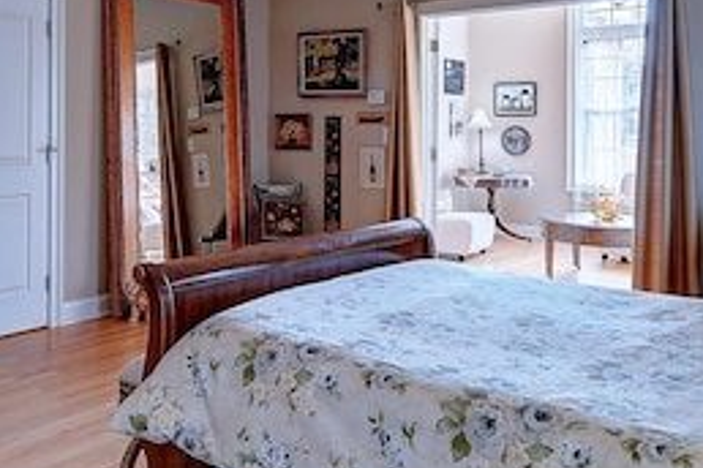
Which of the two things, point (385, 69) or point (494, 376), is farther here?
point (385, 69)

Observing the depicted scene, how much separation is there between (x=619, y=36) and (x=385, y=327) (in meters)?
6.94

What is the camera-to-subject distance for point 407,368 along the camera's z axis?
6.22 ft

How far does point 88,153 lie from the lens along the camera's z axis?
4.85 metres

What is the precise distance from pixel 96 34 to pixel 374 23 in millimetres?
2063

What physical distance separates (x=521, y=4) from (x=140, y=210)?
9.35 ft

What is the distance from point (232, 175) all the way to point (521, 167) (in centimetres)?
405

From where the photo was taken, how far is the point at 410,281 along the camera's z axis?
9.36ft

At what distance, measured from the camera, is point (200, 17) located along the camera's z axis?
553cm

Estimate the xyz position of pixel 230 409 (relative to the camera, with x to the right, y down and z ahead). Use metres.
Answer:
(-0.32, 0.44, 2.06)

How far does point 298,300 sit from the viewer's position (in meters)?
2.46

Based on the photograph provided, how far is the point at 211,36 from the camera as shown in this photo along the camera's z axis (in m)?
5.65

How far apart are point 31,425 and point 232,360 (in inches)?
65.1

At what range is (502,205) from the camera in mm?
9037

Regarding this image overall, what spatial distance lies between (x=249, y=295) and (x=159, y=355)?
0.39 metres

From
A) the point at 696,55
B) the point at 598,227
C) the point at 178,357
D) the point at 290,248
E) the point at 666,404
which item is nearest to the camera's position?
the point at 666,404

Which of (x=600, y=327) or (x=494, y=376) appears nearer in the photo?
(x=494, y=376)

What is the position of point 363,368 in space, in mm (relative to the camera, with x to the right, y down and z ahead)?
(17, 304, 1915)

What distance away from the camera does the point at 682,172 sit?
4.62 metres

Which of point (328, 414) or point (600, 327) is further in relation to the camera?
point (600, 327)

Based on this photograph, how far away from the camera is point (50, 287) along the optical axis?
4.74 metres

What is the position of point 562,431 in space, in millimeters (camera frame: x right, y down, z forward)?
(391, 365, 1635)

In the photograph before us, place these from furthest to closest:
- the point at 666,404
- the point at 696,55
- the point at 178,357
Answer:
1. the point at 696,55
2. the point at 178,357
3. the point at 666,404
